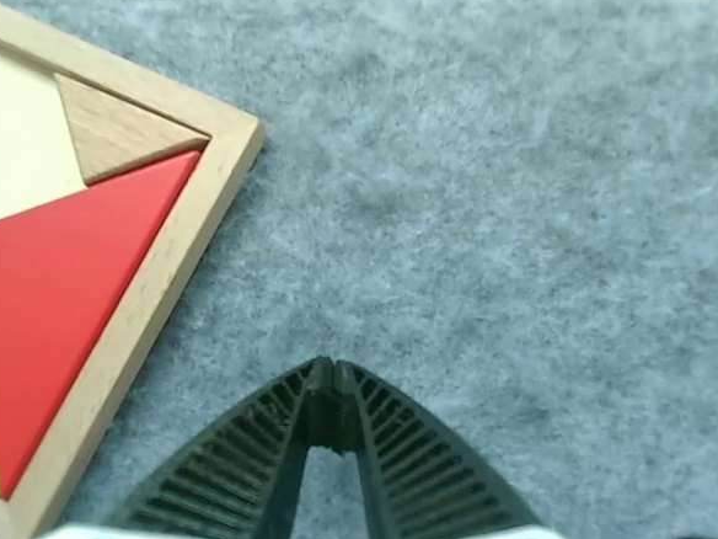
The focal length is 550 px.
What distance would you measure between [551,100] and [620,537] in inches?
4.37

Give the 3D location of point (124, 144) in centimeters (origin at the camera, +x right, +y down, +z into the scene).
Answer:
(-6.1, -3.2, 14.6)

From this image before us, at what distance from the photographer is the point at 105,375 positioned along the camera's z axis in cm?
13.5

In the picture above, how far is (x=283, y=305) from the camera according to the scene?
5.69 inches

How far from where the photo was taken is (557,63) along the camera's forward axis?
6.00 inches

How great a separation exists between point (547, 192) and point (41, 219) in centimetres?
13.0

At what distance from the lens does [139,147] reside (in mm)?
145

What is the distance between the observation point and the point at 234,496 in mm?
87

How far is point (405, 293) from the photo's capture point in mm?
143

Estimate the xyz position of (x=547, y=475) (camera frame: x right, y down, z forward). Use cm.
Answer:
(4.5, 4.9, 13.2)

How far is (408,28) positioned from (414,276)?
0.071 metres

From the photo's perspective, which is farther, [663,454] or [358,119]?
[358,119]

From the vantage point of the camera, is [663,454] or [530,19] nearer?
[663,454]

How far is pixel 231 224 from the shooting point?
15.0 centimetres

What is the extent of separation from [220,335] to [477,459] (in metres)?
0.077

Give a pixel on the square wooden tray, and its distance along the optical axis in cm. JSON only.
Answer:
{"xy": [146, 288], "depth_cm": 13.8}

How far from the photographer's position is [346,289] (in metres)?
0.144
